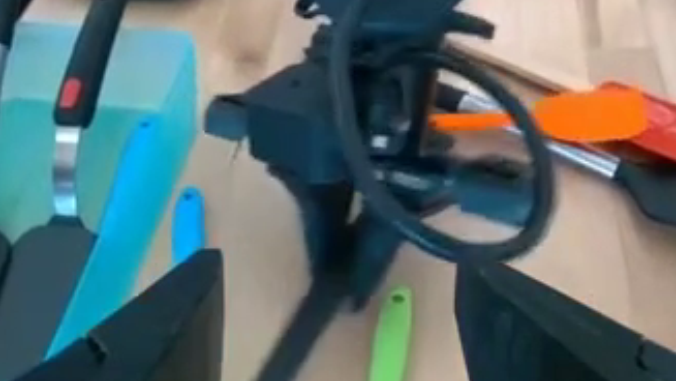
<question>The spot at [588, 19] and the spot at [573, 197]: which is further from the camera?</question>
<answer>The spot at [588, 19]</answer>
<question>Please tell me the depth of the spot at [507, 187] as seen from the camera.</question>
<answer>29.5 cm</answer>
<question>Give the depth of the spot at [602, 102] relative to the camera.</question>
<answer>42.4 cm</answer>
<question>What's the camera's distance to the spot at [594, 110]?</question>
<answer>42.5 cm</answer>
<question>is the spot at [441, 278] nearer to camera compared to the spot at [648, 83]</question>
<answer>Yes</answer>
